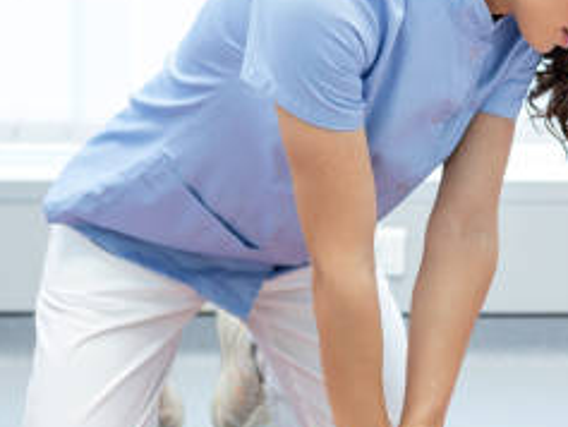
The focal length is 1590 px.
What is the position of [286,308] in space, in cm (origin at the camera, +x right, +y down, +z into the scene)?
(0, 11, 183)

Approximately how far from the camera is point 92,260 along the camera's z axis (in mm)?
1780

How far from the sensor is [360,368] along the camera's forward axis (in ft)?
4.80

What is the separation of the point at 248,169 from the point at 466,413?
907mm

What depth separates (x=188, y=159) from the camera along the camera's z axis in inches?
66.1

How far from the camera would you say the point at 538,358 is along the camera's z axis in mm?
2717

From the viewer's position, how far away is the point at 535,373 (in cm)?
266

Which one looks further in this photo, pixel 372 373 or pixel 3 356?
pixel 3 356

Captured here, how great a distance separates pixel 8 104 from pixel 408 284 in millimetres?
759

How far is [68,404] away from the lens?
173 centimetres

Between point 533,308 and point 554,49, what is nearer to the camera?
point 554,49

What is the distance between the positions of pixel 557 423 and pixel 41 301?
904mm

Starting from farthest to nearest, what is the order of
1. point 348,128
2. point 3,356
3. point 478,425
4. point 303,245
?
point 3,356 > point 478,425 > point 303,245 > point 348,128

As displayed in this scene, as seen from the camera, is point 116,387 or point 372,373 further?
point 116,387

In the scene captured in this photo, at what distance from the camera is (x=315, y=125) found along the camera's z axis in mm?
1398

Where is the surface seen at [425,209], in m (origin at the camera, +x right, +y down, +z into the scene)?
(0.24, -0.01, 2.68)

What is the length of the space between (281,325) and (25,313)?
1.06 metres

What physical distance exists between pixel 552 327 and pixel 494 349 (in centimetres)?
11

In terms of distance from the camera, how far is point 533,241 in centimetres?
271

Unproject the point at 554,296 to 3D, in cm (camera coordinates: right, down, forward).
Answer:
(47, 14, 273)

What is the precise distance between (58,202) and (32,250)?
1019 mm

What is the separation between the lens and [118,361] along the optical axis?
175cm

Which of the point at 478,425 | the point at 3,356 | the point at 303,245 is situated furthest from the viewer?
the point at 3,356
